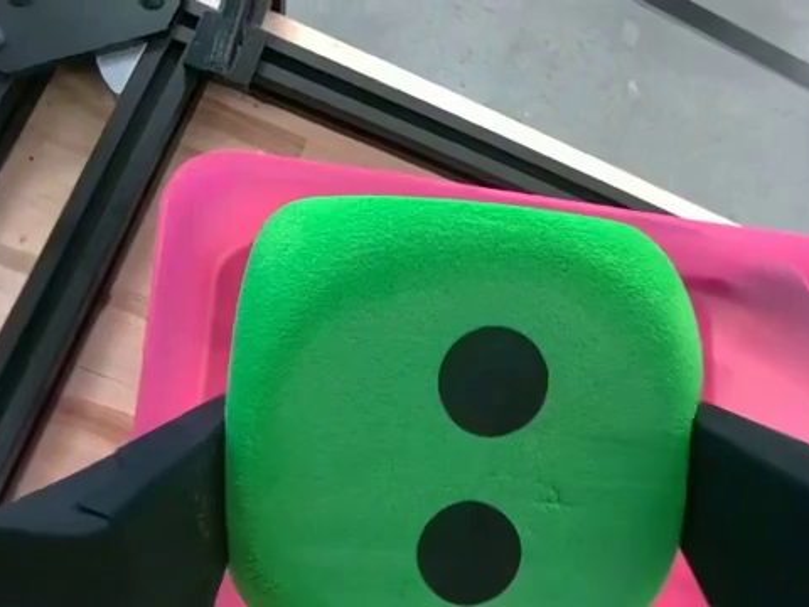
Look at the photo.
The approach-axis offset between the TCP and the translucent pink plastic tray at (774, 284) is 12.6 centimetres.
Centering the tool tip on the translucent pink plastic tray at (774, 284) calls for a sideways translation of 14.9 centimetres right.
